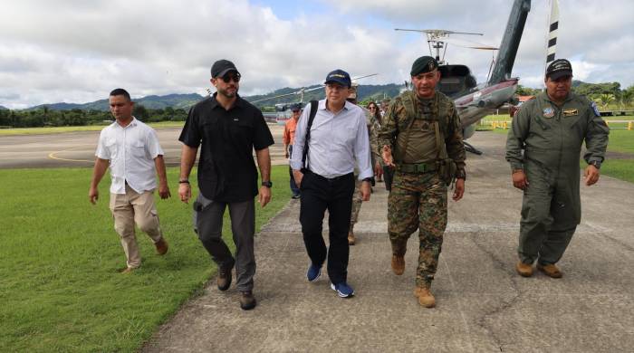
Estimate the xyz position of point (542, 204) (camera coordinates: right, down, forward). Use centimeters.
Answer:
(202, 25, 391)

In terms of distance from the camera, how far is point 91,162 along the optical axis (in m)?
16.2

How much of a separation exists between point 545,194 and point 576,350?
1.55 meters

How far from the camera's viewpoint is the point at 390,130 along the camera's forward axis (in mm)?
3654

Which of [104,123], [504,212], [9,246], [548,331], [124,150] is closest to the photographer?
[548,331]

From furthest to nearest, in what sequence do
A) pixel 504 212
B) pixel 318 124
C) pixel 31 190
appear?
1. pixel 31 190
2. pixel 504 212
3. pixel 318 124

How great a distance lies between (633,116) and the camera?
56.2 metres

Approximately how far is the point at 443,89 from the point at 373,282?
11.5 meters

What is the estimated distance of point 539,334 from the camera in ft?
9.79

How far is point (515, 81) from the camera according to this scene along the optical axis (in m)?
11.9

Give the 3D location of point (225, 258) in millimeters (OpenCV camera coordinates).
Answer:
(-801, 714, 3791)

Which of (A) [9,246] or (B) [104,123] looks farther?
(B) [104,123]

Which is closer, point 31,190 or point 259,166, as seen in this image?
point 259,166

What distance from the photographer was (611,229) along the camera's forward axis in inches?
223

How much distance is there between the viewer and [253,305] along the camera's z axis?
350cm

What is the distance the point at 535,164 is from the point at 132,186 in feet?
12.8

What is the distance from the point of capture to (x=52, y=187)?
10055 mm

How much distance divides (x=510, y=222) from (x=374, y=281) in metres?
3.13

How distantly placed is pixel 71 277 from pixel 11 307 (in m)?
0.73

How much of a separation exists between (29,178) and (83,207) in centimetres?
549

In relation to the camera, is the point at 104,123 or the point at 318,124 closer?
the point at 318,124

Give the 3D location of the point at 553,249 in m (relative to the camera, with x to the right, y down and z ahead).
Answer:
(2.21, 0.68, 4.05)

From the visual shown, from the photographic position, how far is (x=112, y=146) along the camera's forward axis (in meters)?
4.40
